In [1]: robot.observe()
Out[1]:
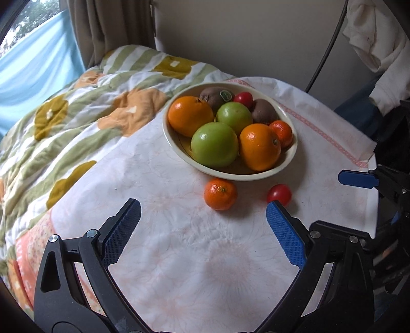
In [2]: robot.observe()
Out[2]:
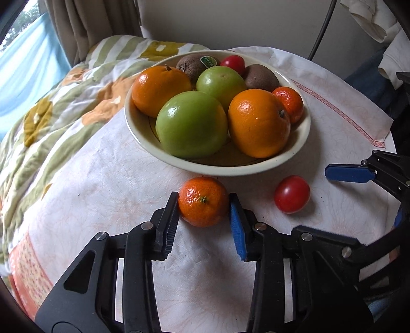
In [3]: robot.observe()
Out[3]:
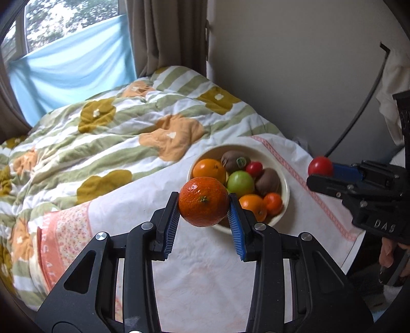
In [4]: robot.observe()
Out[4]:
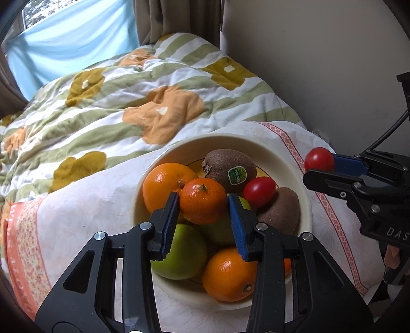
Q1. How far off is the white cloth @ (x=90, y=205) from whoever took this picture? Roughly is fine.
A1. The photo places the white cloth @ (x=90, y=205) at a depth of 0.17 m.

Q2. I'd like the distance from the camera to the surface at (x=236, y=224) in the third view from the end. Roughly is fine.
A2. The camera sees the surface at (x=236, y=224) in the third view from the end at a depth of 0.09 m.

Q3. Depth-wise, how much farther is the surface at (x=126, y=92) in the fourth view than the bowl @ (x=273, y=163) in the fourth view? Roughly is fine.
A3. Behind the bowl @ (x=273, y=163) in the fourth view, at a greater camera distance, sits the surface at (x=126, y=92) in the fourth view, by 0.33 m.

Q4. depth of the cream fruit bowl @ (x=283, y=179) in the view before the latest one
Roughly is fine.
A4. The photo places the cream fruit bowl @ (x=283, y=179) in the view before the latest one at a depth of 0.29 m.

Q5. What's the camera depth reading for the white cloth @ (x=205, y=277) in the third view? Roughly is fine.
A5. The estimated depth of the white cloth @ (x=205, y=277) in the third view from the camera is 0.20 m.

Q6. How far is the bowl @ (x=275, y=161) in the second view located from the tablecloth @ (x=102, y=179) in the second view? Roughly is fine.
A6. As the crow flies, the bowl @ (x=275, y=161) in the second view to the tablecloth @ (x=102, y=179) in the second view is 0.16 m.

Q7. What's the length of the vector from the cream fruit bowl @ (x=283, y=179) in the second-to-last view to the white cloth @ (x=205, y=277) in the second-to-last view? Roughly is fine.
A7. Straight-line distance, the cream fruit bowl @ (x=283, y=179) in the second-to-last view to the white cloth @ (x=205, y=277) in the second-to-last view: 0.24 m.

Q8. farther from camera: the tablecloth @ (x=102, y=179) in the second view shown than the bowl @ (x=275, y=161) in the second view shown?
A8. Yep.

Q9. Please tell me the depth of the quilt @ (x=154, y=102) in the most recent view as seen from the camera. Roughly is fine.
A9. The range from the camera to the quilt @ (x=154, y=102) in the most recent view is 0.54 m.

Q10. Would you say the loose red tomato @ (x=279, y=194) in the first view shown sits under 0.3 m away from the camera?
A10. Yep.

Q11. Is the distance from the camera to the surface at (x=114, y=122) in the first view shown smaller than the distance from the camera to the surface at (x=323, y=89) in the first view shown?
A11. Yep.

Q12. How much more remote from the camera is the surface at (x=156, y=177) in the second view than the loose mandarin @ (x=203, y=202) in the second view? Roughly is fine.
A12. The difference in camera distance, the surface at (x=156, y=177) in the second view minus the loose mandarin @ (x=203, y=202) in the second view, is 0.04 m.

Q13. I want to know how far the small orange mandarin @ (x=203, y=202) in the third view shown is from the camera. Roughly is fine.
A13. The camera sees the small orange mandarin @ (x=203, y=202) in the third view shown at a depth of 0.10 m.

